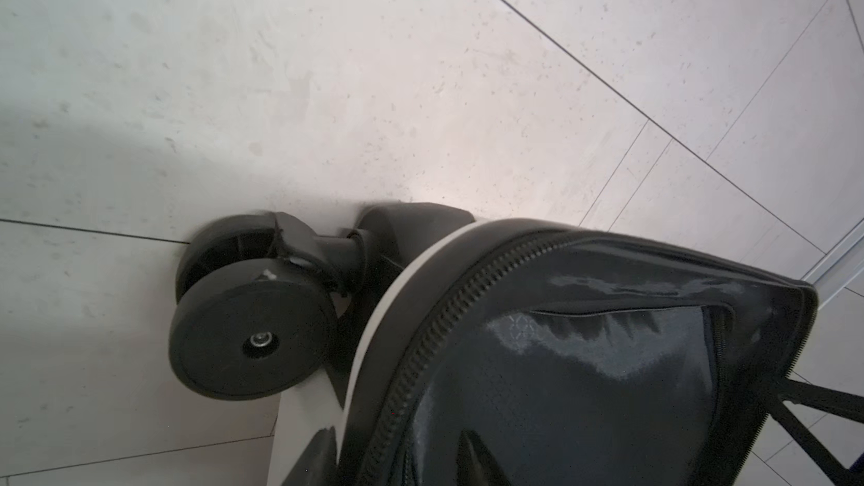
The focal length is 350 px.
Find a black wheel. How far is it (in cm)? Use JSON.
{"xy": [255, 319], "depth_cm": 12.1}
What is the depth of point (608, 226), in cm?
27.4
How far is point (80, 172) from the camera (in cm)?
11.9
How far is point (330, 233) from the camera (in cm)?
17.2
